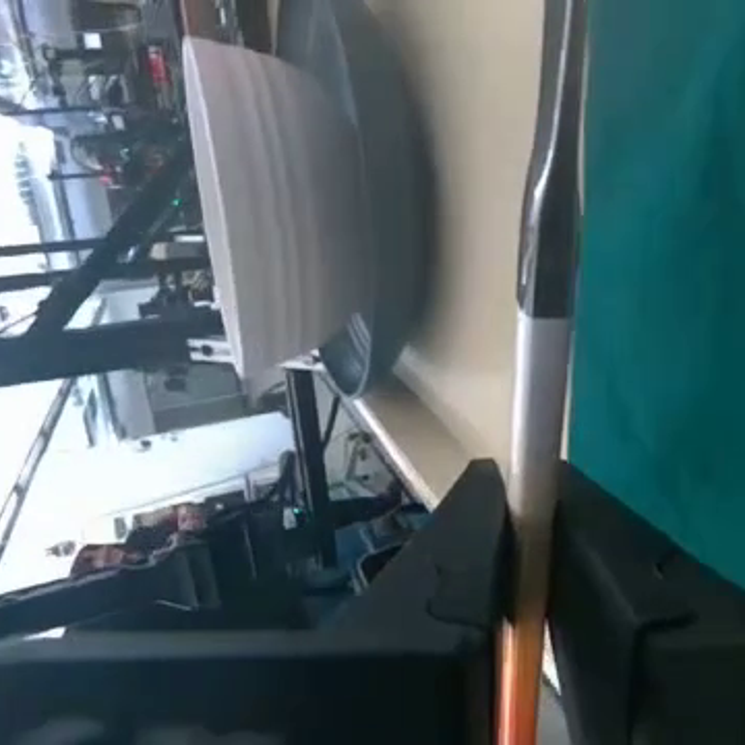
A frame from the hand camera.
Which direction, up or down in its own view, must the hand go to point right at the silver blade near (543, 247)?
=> up
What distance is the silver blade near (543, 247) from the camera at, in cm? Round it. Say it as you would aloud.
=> seven centimetres
